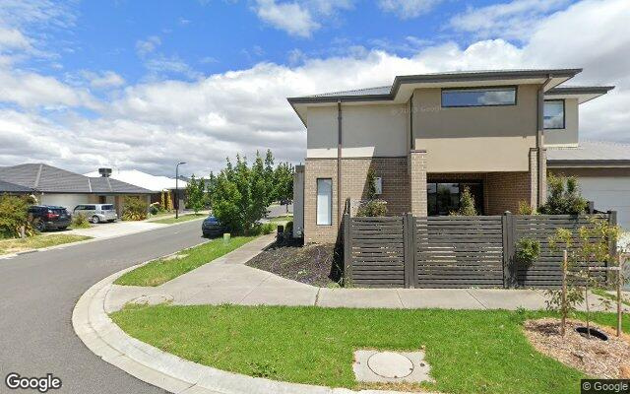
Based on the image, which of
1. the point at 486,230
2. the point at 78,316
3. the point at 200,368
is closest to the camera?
the point at 200,368

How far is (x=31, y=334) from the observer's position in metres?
6.02

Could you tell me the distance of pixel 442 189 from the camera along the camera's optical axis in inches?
558

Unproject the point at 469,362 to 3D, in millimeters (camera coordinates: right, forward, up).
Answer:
(2079, 4551, -2239)

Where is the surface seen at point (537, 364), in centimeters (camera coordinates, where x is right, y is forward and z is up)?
(298, 451, -225)

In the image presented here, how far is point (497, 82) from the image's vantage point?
10547 millimetres

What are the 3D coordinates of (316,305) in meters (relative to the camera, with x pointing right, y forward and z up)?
(0.03, 7.00, -2.26)

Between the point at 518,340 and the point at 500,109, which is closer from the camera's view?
the point at 518,340

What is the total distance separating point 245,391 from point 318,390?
90 centimetres

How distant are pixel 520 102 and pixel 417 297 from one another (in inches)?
295

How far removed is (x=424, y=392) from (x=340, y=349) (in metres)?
1.35

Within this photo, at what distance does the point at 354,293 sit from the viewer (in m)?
8.01

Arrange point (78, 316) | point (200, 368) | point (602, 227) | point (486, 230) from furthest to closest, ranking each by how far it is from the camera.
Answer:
1. point (486, 230)
2. point (78, 316)
3. point (602, 227)
4. point (200, 368)

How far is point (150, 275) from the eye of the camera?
10.2 meters

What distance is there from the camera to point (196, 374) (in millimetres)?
4465

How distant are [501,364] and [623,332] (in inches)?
113

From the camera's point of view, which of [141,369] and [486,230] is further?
[486,230]

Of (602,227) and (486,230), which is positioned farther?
(486,230)

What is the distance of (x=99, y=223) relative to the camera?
30375 mm

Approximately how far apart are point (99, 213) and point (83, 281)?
23.3 m

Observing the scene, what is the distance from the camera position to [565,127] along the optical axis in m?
13.1

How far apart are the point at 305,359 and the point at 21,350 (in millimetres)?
4596

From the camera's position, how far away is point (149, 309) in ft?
22.7
